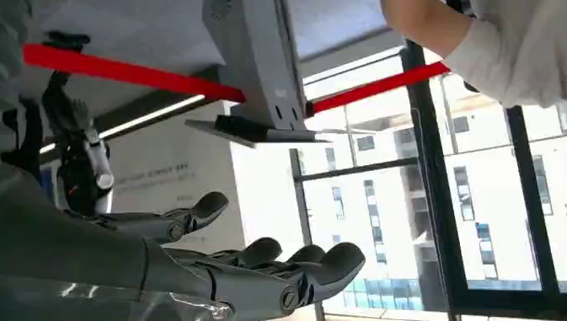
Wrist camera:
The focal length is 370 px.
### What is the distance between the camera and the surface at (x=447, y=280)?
Estimated at 3.06m.

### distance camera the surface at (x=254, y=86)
Its depth is about 1.19m.

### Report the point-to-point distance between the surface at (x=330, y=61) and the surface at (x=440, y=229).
Estimated: 1.77m.

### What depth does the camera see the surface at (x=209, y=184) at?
I'd say 3.36m.

